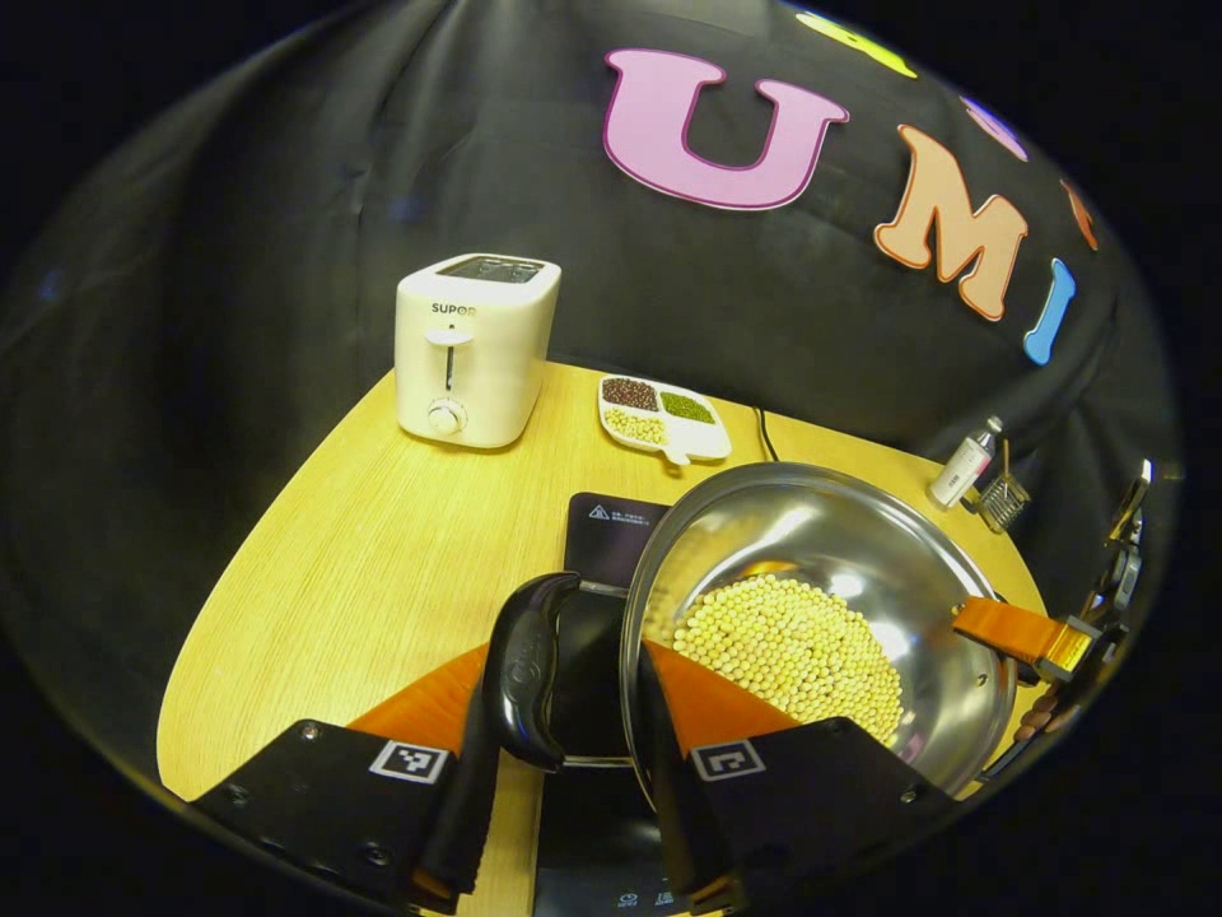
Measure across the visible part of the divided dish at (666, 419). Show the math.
True size: about 17.2 cm
Edge pixels: (598, 394), (733, 448)
Apparent size = sqrt((733 - 598)^2 + (448 - 394)^2) = 145 px
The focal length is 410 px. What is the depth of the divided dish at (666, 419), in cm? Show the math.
Depth = focal length * true size / apparent size = 410 * 17.2 / 145 = 48.6 cm
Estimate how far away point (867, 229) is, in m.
0.340
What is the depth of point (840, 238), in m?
0.362
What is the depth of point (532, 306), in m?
0.292
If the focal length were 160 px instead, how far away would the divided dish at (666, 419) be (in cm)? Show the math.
Depth = focal length * true size / apparent size = 160 * 17.2 / 145 = 19.0 cm
